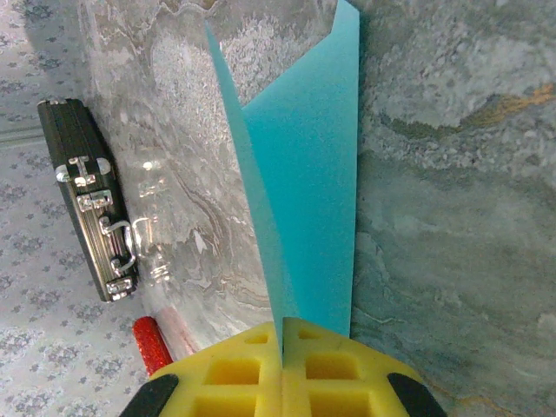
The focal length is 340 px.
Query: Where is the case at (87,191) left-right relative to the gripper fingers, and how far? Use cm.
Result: left 25 cm
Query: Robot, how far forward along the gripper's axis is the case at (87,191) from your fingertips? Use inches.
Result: 13 in
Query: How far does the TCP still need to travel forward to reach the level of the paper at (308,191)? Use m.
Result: 0.03 m
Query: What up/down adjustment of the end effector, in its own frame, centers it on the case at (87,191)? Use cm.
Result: down 10 cm
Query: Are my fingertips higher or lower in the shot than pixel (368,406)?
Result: higher
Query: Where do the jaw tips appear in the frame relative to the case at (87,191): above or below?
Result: below
